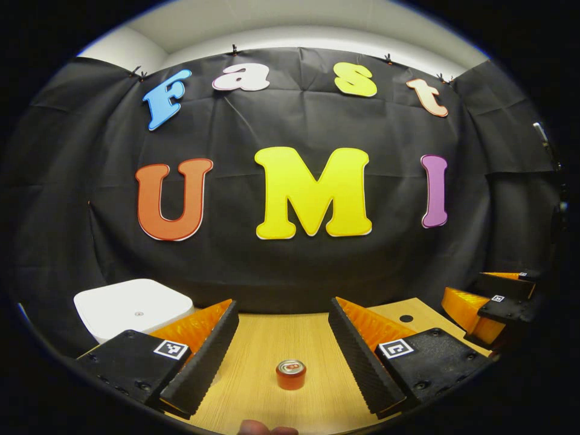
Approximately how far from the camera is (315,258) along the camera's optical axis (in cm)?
54.2

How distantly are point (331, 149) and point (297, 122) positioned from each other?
0.150 meters

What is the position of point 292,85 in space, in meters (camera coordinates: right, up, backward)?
(0.009, 0.542, -0.546)

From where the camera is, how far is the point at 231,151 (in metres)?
0.540

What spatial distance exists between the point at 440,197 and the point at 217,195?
75.9 centimetres

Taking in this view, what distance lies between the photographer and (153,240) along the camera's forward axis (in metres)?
0.515

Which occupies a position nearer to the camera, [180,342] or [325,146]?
[180,342]

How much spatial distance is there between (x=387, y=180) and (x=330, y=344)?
59.4 centimetres

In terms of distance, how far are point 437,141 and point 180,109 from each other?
3.126ft

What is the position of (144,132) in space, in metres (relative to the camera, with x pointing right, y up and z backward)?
(-0.562, 0.380, -0.524)

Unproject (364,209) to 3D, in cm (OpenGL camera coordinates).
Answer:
(22.4, 2.7, -55.1)

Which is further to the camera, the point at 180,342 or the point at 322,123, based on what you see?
the point at 322,123

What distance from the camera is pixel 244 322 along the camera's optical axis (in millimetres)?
556

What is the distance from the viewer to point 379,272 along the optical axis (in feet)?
1.860

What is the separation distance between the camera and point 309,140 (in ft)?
1.794

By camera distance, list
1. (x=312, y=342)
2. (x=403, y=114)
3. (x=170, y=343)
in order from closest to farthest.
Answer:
(x=170, y=343), (x=312, y=342), (x=403, y=114)

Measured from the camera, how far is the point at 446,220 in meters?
0.556

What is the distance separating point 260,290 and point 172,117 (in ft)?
2.506

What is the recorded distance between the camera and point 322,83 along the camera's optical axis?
0.543 metres

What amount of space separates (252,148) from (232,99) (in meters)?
0.251

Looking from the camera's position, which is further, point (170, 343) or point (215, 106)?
point (215, 106)

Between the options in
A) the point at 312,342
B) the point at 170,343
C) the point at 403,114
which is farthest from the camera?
the point at 403,114

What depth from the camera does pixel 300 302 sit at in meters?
0.575
